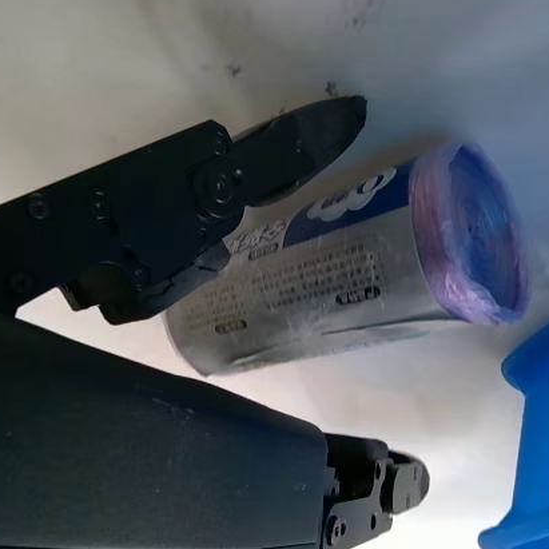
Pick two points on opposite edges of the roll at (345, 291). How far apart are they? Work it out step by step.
Physical span ≈ 4.3 cm
Edge pixels: (328, 195), (356, 346)
Span in the image = sqrt((356 - 328)^2 + (346 - 195)^2) = 154 px
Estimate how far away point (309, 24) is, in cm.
15.2
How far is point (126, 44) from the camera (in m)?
0.17
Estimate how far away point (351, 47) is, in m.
0.15
